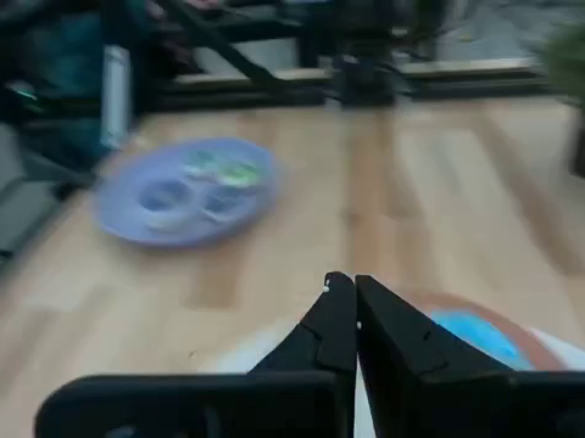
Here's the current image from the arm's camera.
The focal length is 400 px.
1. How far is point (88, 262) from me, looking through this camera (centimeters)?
It's roughly 40.7 centimeters from the lens.
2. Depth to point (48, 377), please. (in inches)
Close to 12.0 inches.
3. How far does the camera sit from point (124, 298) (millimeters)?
360 millimeters, roughly.
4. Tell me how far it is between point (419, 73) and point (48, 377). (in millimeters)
Approximately 675 millimeters.
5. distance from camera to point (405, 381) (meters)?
I'd say 0.061 meters.
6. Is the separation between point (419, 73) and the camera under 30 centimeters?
Nope
